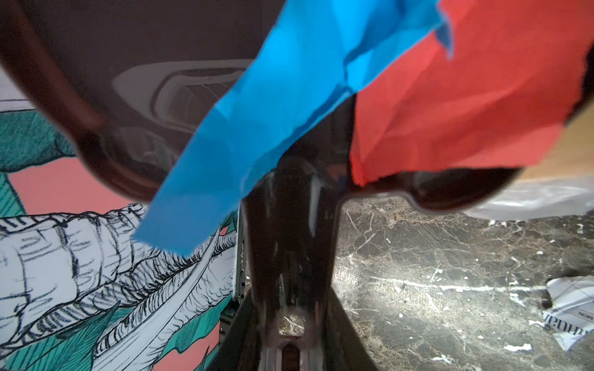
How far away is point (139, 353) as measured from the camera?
332 millimetres

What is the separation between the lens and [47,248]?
0.734 feet

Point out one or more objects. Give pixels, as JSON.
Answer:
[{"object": "blue scrap", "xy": [257, 113]}, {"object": "red scrap", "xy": [449, 96]}]

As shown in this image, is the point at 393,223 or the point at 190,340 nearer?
the point at 393,223

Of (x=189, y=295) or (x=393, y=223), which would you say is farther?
(x=189, y=295)

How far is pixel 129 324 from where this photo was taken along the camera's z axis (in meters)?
0.312

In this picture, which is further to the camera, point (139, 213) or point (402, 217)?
point (402, 217)

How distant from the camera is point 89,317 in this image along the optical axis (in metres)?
0.265

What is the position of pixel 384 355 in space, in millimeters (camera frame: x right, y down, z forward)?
(170, 298, 377)

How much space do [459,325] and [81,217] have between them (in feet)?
1.814

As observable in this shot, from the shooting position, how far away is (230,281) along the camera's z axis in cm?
53.9

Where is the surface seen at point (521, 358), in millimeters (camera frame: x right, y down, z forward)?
(337, 245, 305)

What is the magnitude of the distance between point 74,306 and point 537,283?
0.610 m

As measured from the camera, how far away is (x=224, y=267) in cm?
50.9

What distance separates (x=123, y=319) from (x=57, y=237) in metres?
0.152

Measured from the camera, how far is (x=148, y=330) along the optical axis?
1.124 ft

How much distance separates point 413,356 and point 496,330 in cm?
13.1

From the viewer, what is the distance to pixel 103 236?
0.270 metres
